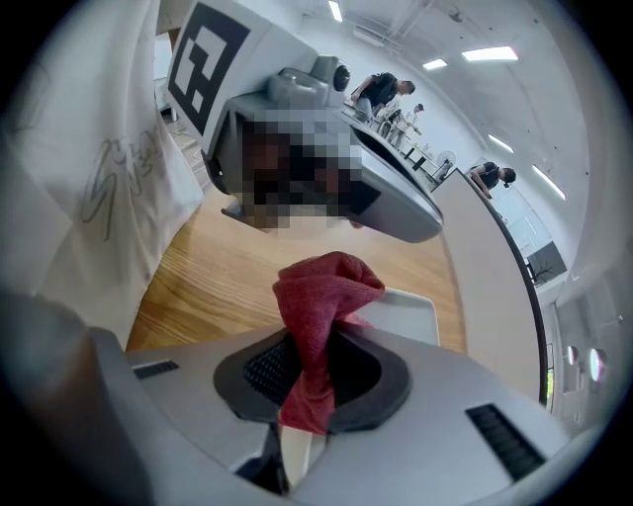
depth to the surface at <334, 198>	8.7 cm
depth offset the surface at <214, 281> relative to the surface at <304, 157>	11.4 cm
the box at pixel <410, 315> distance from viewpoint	18.1 cm
